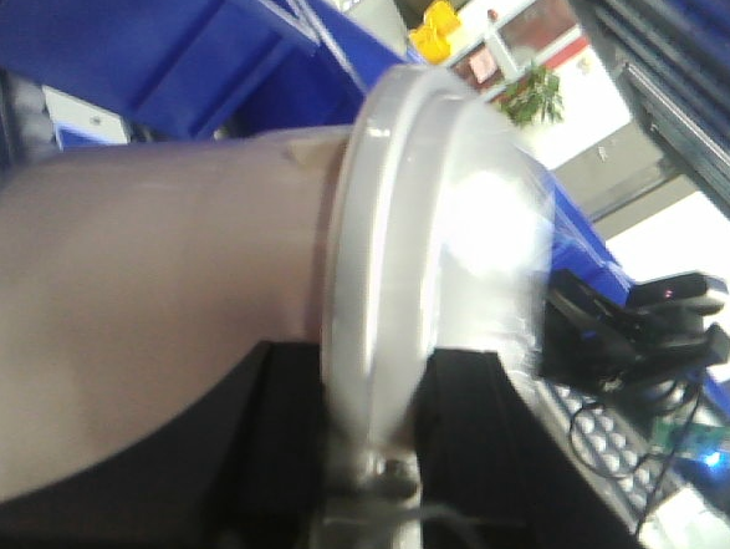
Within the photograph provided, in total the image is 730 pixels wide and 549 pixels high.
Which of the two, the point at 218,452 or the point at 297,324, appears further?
the point at 297,324

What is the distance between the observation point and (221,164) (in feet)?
0.48

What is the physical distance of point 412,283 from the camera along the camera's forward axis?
10.7cm

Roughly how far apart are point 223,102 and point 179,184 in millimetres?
492

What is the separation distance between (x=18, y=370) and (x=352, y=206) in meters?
0.09

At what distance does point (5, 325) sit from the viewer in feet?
0.46

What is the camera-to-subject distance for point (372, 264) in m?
0.11

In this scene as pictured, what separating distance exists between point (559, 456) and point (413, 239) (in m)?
0.04

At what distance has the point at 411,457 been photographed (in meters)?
0.11

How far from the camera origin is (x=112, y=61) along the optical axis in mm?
518

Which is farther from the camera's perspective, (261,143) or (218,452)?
(261,143)

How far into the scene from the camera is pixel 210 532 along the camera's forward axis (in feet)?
0.21

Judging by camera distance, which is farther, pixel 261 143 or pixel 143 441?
pixel 261 143

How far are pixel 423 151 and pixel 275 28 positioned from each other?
1.588 ft

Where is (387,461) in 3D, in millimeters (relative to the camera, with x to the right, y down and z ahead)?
(4, 32, 108)

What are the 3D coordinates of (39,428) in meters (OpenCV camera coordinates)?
(-0.073, 0.034, 0.139)

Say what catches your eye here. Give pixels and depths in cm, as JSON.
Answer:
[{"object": "white bin", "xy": [139, 310], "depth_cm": 13.5}]

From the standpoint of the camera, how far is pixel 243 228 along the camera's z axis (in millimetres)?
132
